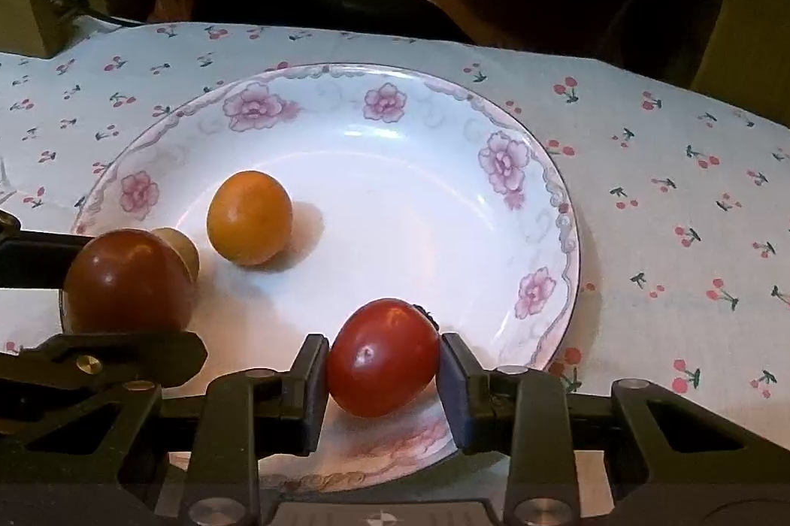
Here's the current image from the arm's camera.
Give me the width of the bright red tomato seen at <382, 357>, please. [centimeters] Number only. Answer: 3.4
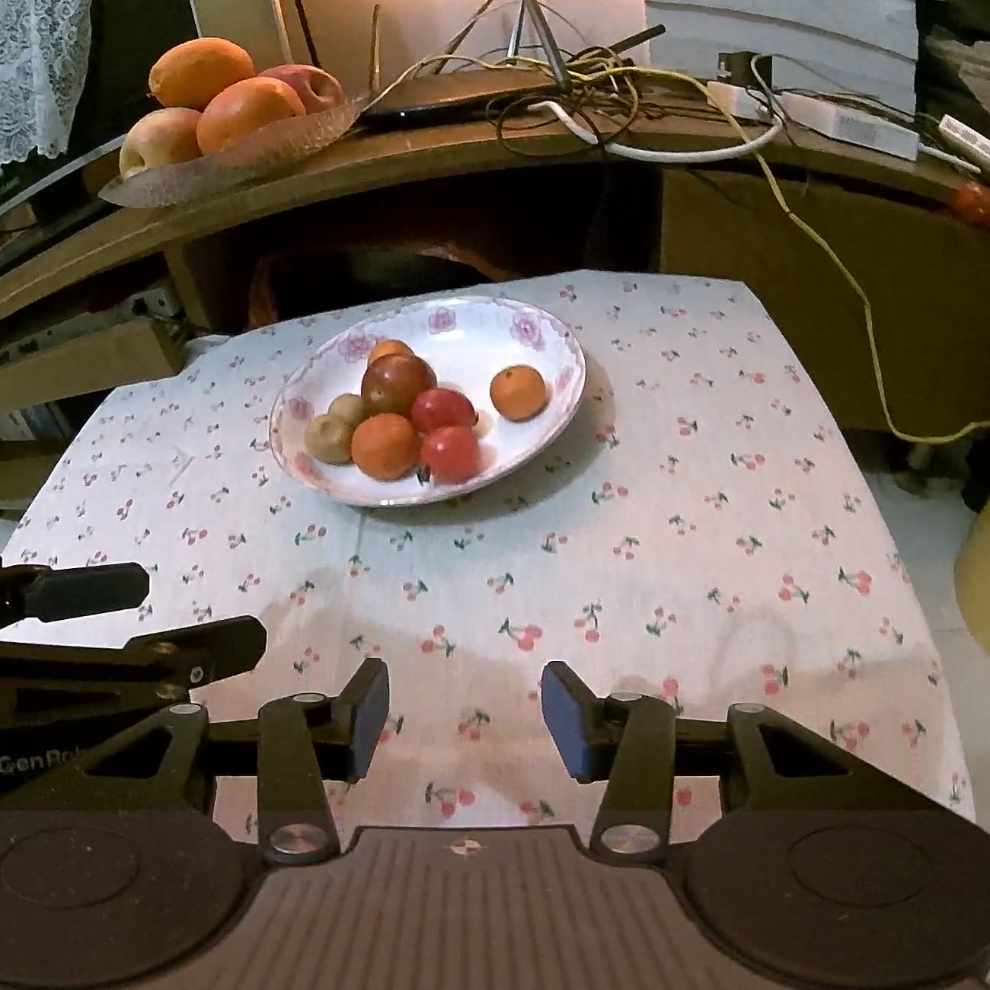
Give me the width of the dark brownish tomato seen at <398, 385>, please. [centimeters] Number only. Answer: 4.2
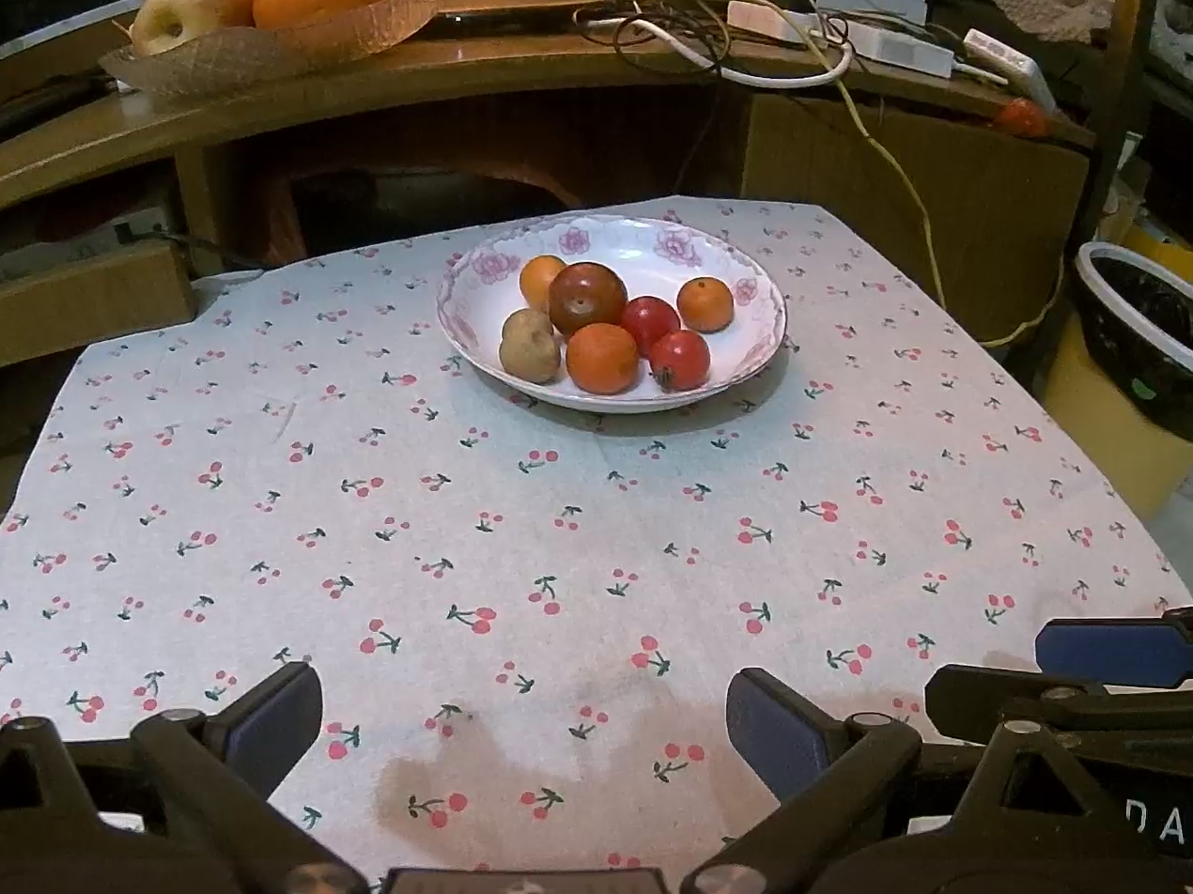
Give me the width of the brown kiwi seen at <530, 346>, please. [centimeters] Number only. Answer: 2.9
